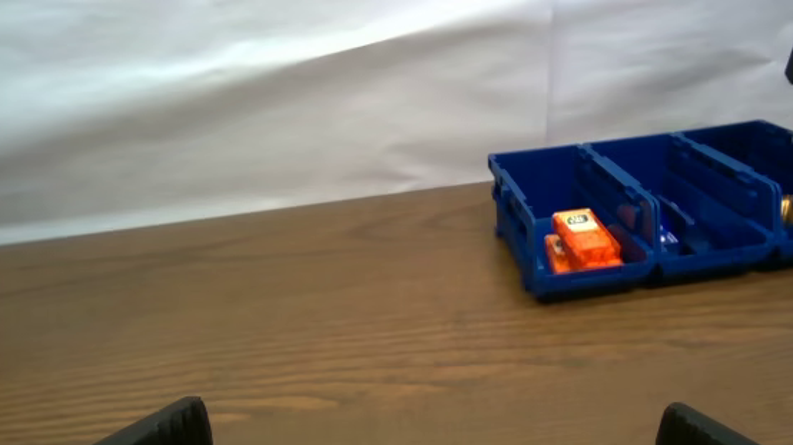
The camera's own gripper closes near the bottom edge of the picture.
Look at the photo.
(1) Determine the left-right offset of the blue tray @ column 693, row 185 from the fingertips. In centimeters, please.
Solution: right: 23.7
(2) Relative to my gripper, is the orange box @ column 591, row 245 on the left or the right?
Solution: right
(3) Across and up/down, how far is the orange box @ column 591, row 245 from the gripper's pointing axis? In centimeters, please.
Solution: right: 12.0 / down: 8.7
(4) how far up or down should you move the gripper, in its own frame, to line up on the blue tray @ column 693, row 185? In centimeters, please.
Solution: down: 6.2
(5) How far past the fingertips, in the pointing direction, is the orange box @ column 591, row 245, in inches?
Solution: 11.2
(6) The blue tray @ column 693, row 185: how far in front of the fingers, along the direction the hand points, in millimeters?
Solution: 376
